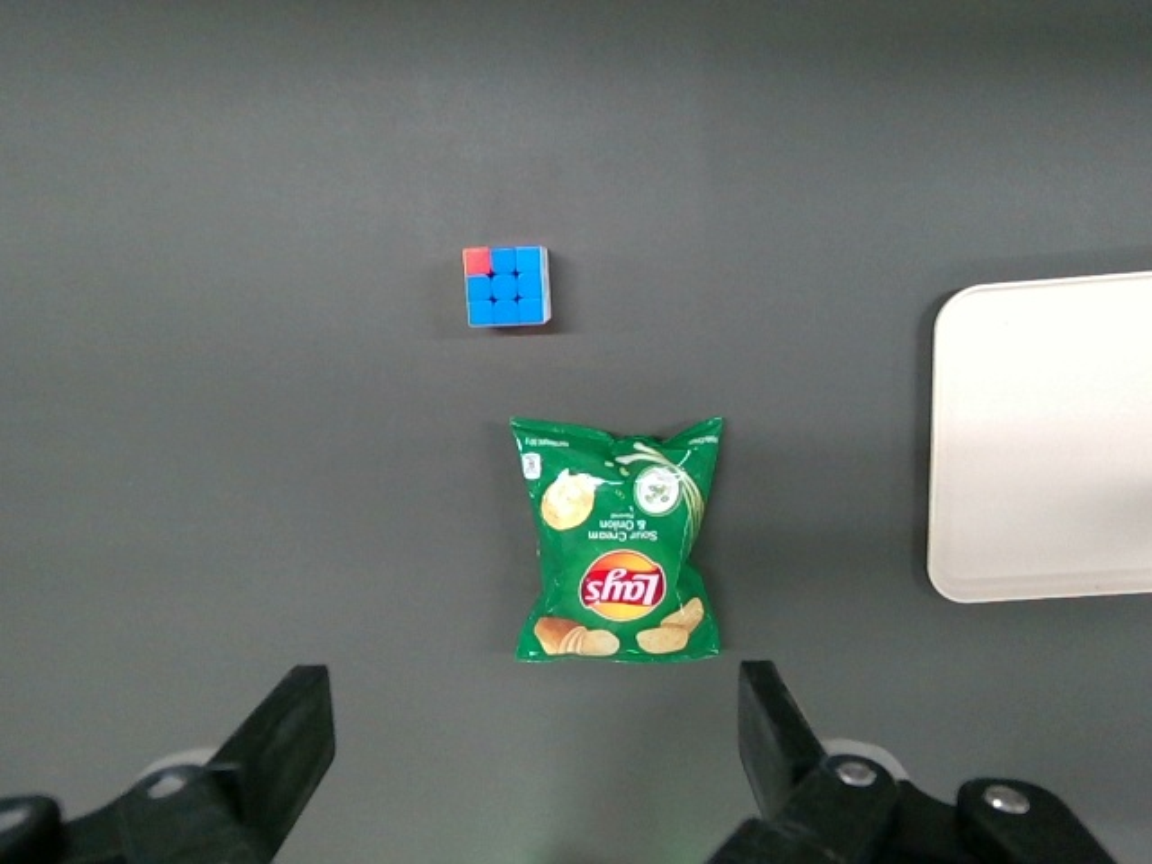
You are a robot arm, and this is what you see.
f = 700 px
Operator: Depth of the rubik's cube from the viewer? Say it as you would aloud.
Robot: fifty centimetres
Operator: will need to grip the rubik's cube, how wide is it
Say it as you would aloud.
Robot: six centimetres
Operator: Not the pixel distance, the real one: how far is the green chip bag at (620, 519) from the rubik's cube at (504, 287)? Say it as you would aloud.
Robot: nineteen centimetres
